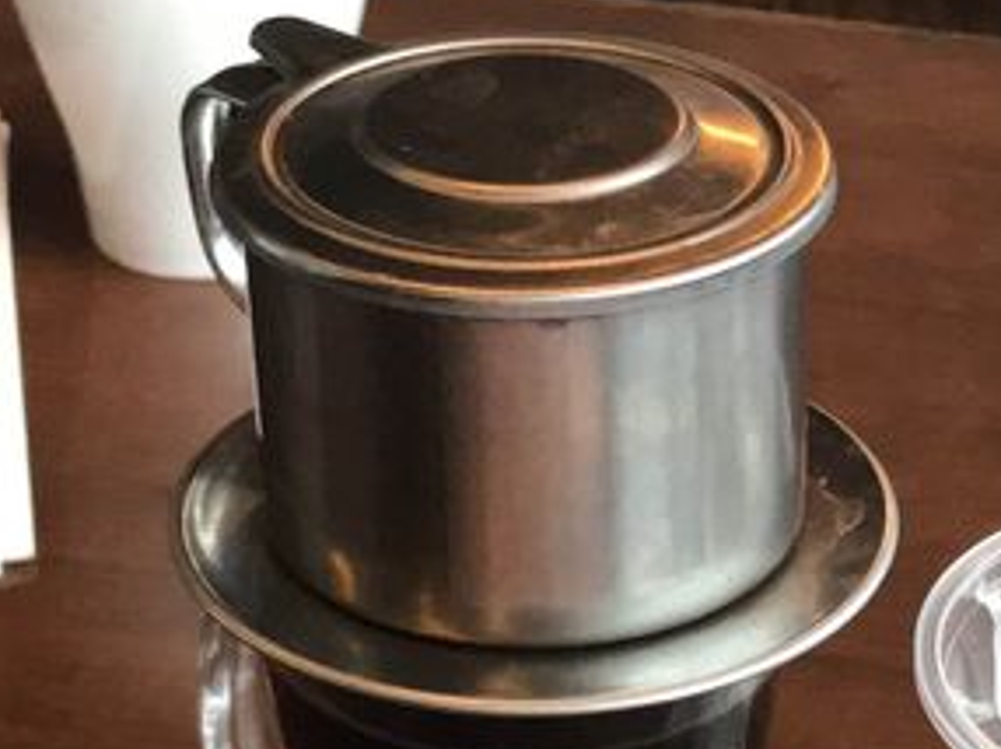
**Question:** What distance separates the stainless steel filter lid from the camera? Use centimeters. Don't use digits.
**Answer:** sixty centimetres

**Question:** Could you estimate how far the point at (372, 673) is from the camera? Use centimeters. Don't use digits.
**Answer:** sixty-one centimetres

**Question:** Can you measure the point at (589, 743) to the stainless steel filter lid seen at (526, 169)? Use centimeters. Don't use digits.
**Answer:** eight centimetres

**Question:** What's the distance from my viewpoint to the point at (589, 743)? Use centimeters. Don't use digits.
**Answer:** sixty-three centimetres

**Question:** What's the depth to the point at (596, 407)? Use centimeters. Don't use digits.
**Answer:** sixty centimetres

